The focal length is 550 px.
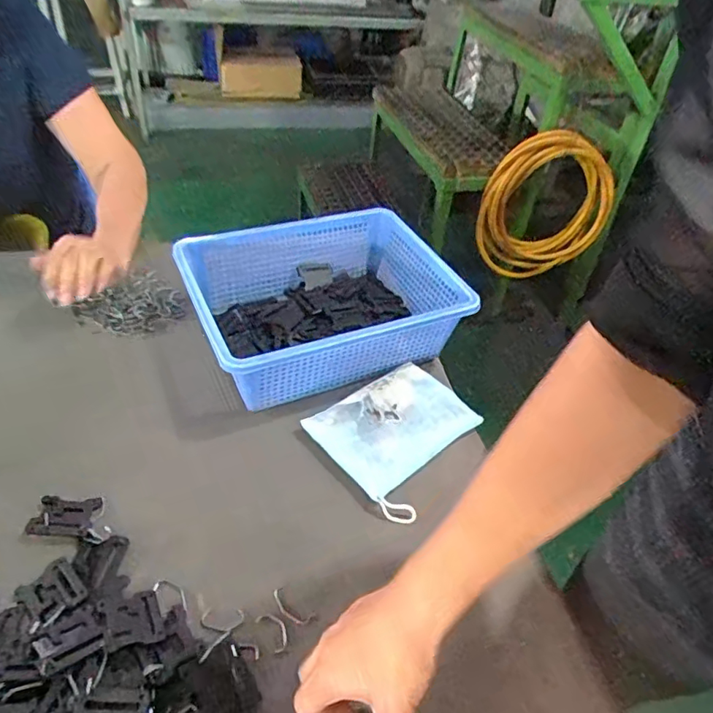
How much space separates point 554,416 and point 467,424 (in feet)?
0.92

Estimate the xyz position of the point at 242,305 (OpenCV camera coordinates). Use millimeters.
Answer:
(-153, -68, 730)

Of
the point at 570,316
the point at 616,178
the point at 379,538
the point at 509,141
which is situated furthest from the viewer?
the point at 509,141

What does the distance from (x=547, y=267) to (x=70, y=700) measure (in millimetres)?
1604

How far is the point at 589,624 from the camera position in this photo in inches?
17.74

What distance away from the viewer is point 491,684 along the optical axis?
1.397ft

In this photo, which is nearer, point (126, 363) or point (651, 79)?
point (126, 363)

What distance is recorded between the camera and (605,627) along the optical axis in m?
0.45

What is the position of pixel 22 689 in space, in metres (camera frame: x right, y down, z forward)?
(-0.233, 0.233, 0.380)

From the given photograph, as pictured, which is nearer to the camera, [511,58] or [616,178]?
[616,178]

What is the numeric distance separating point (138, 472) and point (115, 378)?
20.3cm

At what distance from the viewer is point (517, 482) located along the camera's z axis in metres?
0.32

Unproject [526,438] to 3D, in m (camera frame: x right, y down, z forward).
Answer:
(0.100, 0.048, 0.320)

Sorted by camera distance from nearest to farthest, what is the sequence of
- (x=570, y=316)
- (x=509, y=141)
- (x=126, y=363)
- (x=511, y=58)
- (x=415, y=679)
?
(x=415, y=679) < (x=126, y=363) < (x=570, y=316) < (x=509, y=141) < (x=511, y=58)

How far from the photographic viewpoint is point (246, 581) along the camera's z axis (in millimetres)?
468

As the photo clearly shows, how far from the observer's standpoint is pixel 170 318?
2.337 feet

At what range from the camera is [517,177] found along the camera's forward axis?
4.759 feet

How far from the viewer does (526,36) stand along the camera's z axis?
246.5cm

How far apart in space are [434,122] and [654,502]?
198.4 cm

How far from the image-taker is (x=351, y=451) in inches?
21.17

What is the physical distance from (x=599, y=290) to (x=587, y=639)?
5.238ft

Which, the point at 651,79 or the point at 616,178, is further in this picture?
the point at 616,178

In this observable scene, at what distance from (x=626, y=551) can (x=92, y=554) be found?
446mm
